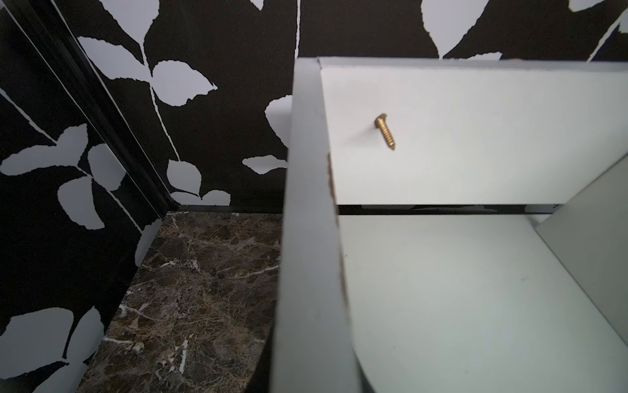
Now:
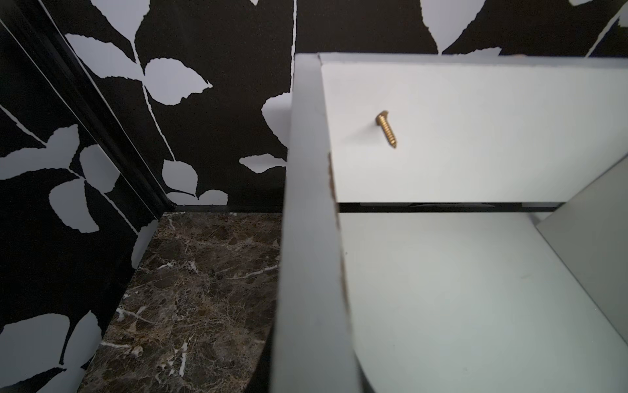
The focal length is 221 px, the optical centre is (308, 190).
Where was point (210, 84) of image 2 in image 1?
[215, 86]
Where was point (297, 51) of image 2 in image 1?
[300, 55]
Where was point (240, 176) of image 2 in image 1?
[243, 177]
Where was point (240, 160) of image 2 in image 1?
[243, 161]
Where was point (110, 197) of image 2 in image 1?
[115, 195]
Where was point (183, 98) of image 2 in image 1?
[188, 100]
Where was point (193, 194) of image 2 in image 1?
[197, 194]
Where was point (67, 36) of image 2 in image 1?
[79, 39]
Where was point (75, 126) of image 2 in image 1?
[84, 125]
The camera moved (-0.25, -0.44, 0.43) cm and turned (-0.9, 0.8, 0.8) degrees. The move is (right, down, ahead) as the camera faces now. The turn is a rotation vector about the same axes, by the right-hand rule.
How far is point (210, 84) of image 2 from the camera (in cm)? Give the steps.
Match in image 1: (215, 86)
Lens distortion: small, but non-square pixels can throw off triangulation
Depth ≈ 32.8 cm
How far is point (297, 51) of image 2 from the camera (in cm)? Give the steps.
Match in image 1: (300, 55)
Lens distortion: small, but non-square pixels can throw off triangulation
Depth ≈ 29.7 cm
